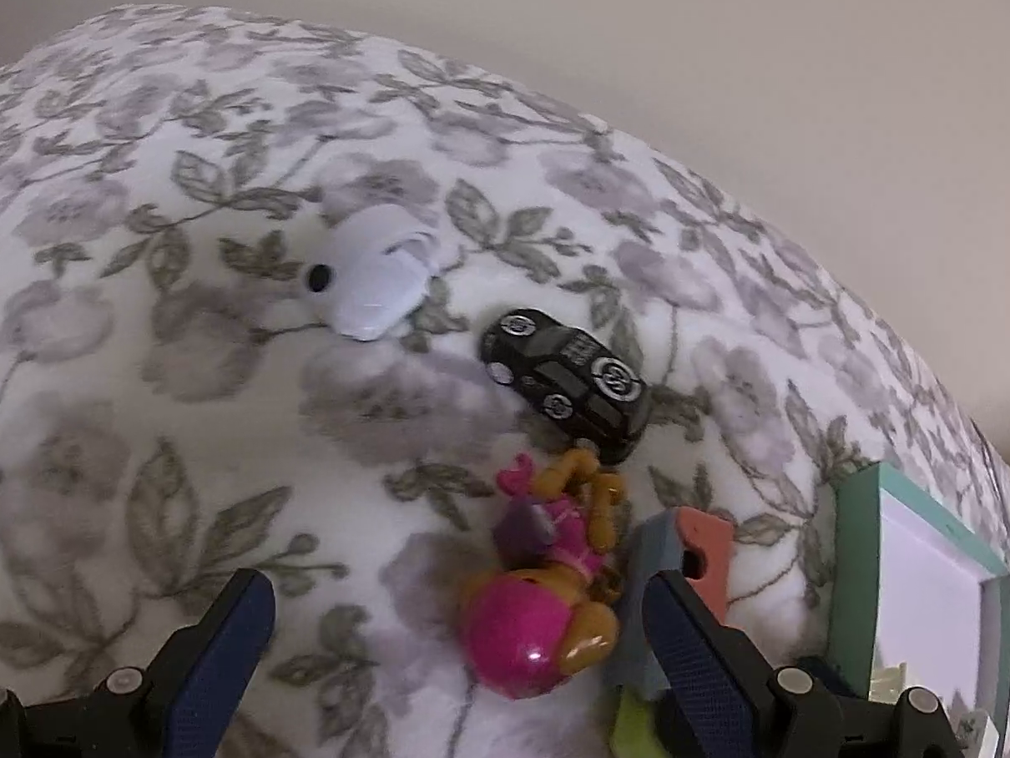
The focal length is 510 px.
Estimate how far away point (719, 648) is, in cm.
8.0
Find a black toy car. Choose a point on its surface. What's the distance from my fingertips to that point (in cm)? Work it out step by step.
Where the fingertips would meet: at (454, 570), depth ≈ 13.1 cm
Black toy car: at (557, 366), depth ≈ 17.9 cm
Ahead = object depth − fingertip depth = 17.9 − 13.1 = 4.8 cm
Right of the fingertips ≈ 3.6 cm
Down from the fingertips ≈ -6.0 cm
Total distance = √(ahead² + right² + down²) = √(4.8² + 3.6² + (-6.0)²) = 8.5 cm
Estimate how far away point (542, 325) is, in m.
0.193
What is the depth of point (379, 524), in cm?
16.4
